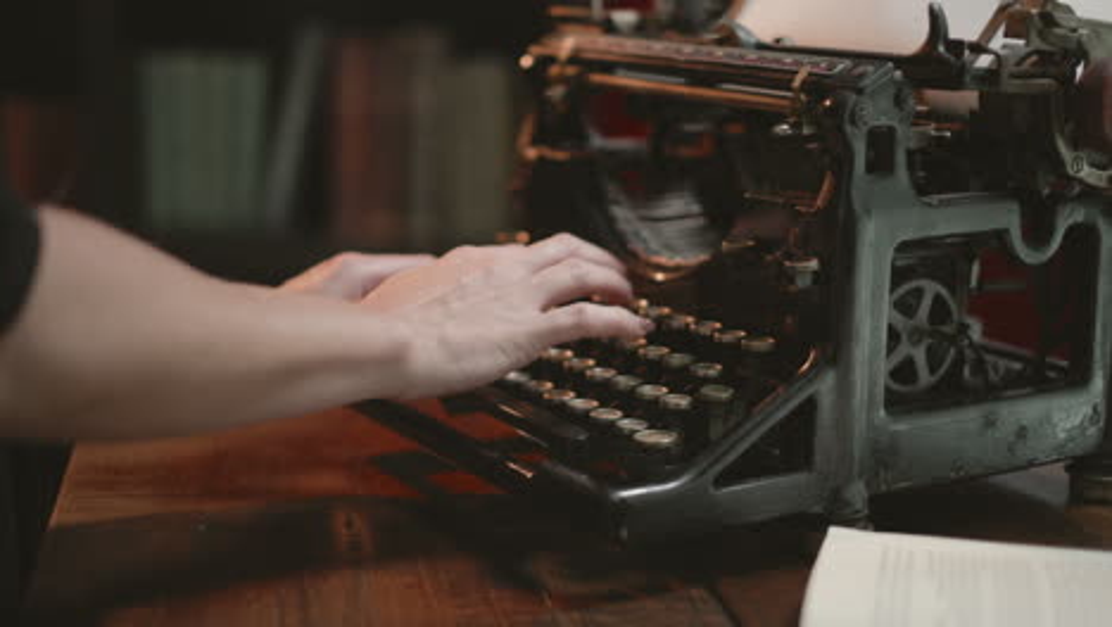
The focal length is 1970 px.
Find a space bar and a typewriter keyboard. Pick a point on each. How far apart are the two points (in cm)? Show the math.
Space bar: pixel (538, 423), depth ~ 109.9 cm
Typewriter keyboard: pixel (640, 395), depth ~ 110.6 cm
Offset across the image ~ 5.9 cm
Depth offset = 110.6 - 109.9 = 0.7 cm
Total distance = sqrt(offset across the image**2 + depth offset**2) = sqrt(5.9**2 + 0.7**2) = 5.9 cm
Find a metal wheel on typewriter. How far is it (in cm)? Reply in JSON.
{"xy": [920, 336], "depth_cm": 113.7}
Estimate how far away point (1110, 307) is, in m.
1.176
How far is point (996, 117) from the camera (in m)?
1.140
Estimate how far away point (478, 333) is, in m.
1.018
